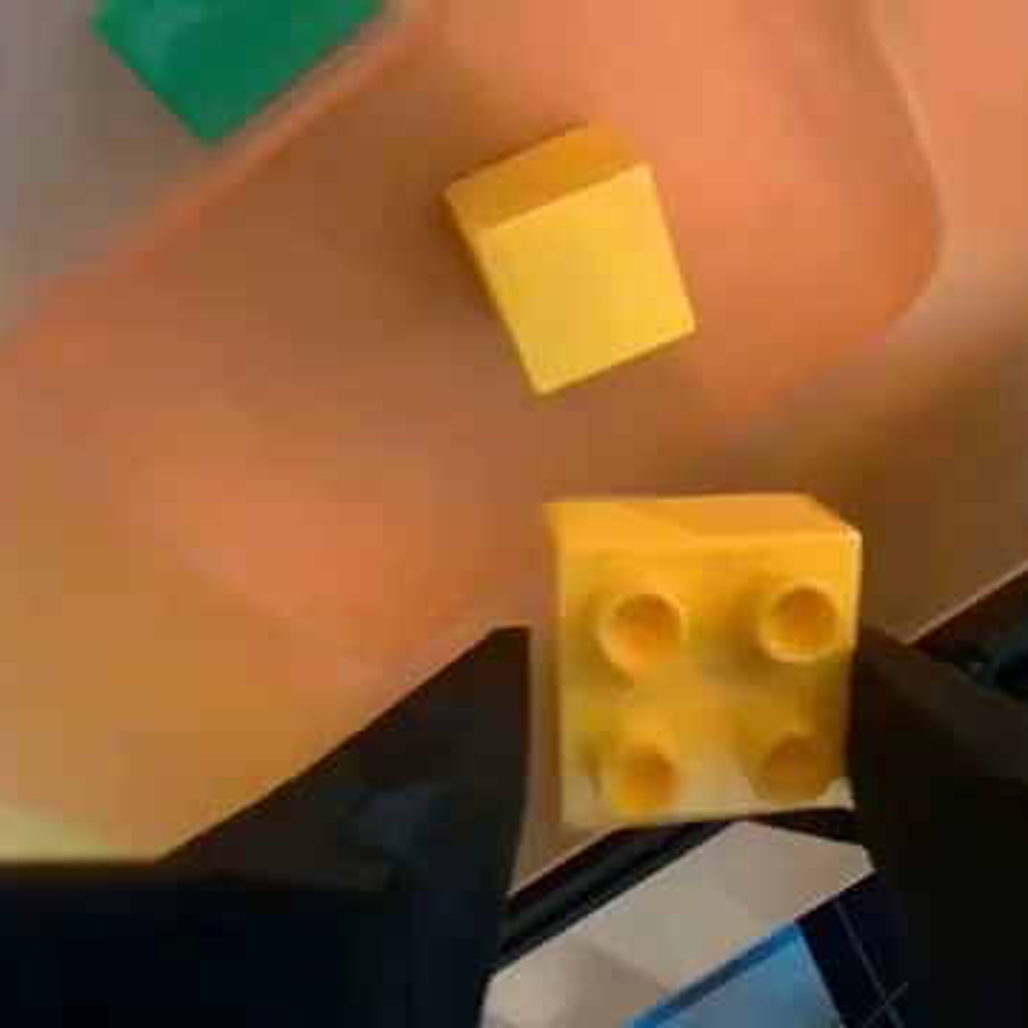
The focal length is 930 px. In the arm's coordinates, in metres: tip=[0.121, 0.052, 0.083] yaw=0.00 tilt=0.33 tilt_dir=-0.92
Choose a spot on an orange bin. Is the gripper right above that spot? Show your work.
Orange bin: pixel (127, 543)
Where the gripper would land: (705, 674)
Offset right in the image ≈ -0.094 m
Offset up in the image ≈ -0.035 m (measured in the arm's xy plane; from this camera angle, the point appears above the landing spot)
Image right, in the arm's axes = (cos(yaw), sin(yaw)) = (cos(0.00), sin(0.00)) = (1.000, 0.000)
Image up, in the arm's axes = (-sin(yaw), cos(yaw)) = (0.000, 1.000)
Move = offset right × image right + offset up × image up = -0.094 × (1.000, 0.000) + (-0.035) × (0.000, 1.000) = (-0.094, -0.035) m
Goal = tip + move = (0.121, 0.052) + (-0.094, -0.035) = (0.027, 0.017) m
Distance to move = √((-0.094)² + (-0.035)²) = 0.100 m
Lined up (within 0.02 m)? 0.100 ≥ 0.02, so no
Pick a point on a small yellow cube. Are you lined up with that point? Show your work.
Small yellow cube: pixel (566, 258)
Where the gripper would land: (705, 674)
Offset right in the image ≈ -0.006 m
Offset up in the image ≈ 0.028 m
Image right, in the arm's axes = (cos(yaw), sin(yaw)) = (cos(0.00), sin(0.00)) = (1.000, 0.000)
Image up, in the arm's axes = (-sin(yaw), cos(yaw)) = (0.000, 1.000)
Move = offset right × image right + offset up × image up = -0.006 × (1.000, 0.000) + 0.028 × (0.000, 1.000) = (-0.006, 0.028) m
Goal = tip + move = (0.121, 0.052) + (-0.006, 0.028) = (0.115, 0.080) m
Distance to move = √((-0.006)² + 0.028²) = 0.029 m
Lined up (within 0.02 m)? 0.029 ≥ 0.02, so no
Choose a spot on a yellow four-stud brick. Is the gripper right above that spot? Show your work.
Yellow four-stud brick: pixel (703, 663)
Where the gripper would land: (705, 674)
Offset right in the image ≈ -0.004 m
Offset up in the image ≈ 0.012 m
Image right, in the arm's axes = (cos(yaw), sin(yaw)) = (cos(0.00), sin(0.00)) = (1.000, 0.000)
Image up, in the arm's axes = (-sin(yaw), cos(yaw)) = (0.000, 1.000)
Move = offset right × image right + offset up × image up = -0.004 × (1.000, 0.000) + 0.012 × (0.000, 1.000) = (-0.004, 0.012) m
Goal = tip + move = (0.121, 0.052) + (-0.004, 0.012) = (0.117, 0.064) m
Distance to move = √((-0.004)² + 0.012²) = 0.013 m
Lined up (within 0.02 m)? 0.013 < 0.02, so yes
